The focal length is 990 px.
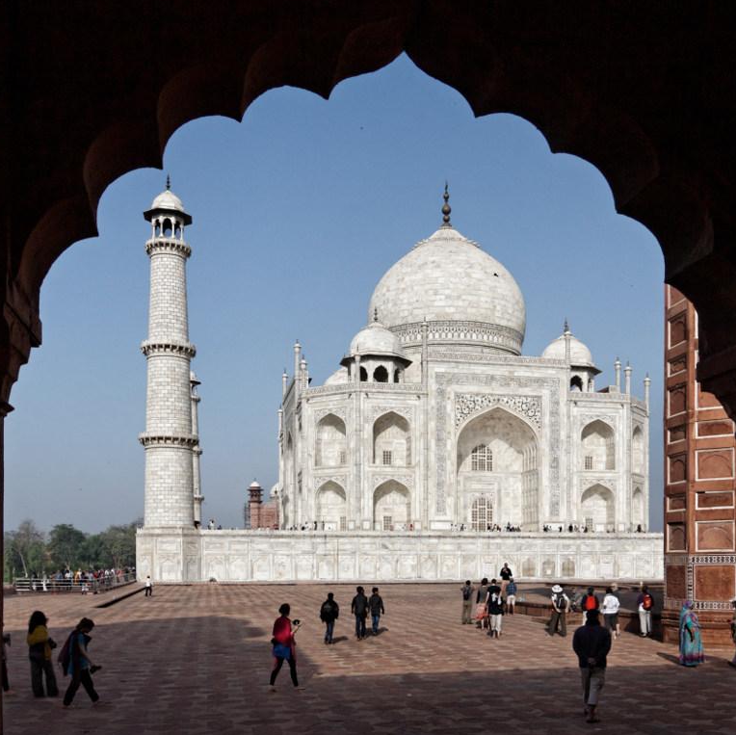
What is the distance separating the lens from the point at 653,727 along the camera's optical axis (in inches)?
354

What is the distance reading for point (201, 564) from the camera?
36.8 metres

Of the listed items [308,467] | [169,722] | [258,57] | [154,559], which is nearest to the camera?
[258,57]

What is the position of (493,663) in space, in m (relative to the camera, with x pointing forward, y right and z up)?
(13.64, 1.73, -4.06)

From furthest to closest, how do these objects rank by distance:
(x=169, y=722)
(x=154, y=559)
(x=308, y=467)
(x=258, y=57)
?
(x=308, y=467) > (x=154, y=559) > (x=169, y=722) > (x=258, y=57)

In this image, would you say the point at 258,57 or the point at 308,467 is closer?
the point at 258,57

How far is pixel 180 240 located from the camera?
37402 millimetres

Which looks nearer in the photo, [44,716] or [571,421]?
[44,716]

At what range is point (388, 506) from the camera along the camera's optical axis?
143 feet

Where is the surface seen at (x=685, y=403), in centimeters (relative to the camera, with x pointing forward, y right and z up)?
(1593, 509, -57)

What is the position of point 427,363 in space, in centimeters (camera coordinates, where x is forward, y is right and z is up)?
(4367, 260, 17)

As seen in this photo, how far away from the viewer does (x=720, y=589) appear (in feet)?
48.9

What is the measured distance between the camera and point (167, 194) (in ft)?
125

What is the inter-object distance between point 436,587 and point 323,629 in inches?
661

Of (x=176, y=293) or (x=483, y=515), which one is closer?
(x=176, y=293)

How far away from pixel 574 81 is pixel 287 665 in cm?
971

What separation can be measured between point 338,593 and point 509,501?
16672mm

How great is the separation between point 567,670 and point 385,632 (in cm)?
570

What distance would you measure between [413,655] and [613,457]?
107 ft

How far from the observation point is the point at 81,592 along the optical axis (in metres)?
32.6

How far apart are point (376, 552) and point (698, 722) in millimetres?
29193

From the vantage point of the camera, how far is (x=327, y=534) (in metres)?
37.6

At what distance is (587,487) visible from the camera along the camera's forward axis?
4483 cm
